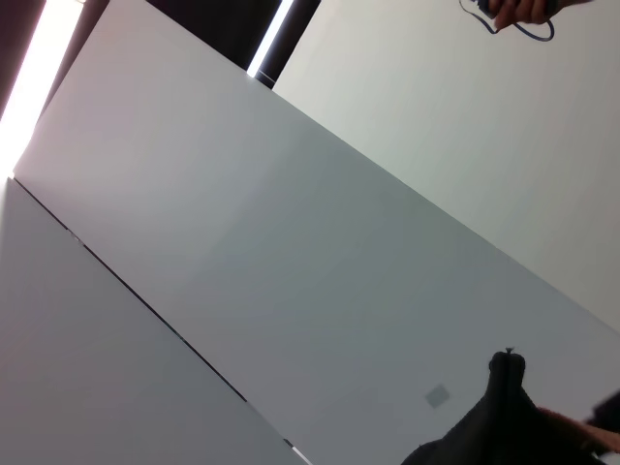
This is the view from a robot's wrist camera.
1. Estimate the true distance between pixel (96,275) and pixel (17,253). Use cm. Format: JSON
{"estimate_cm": 13}
2. I want to know how far pixel (587,37) is from the camera. Use cm. Format: JSON
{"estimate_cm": 162}
3. Which of pixel (17,77) or pixel (398,150) is the shorter distance from the camera? Format: JSON
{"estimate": "pixel (398,150)"}
4. Along the viewing direction, how far away is pixel (96,275), in cm? Format: JSON
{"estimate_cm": 94}
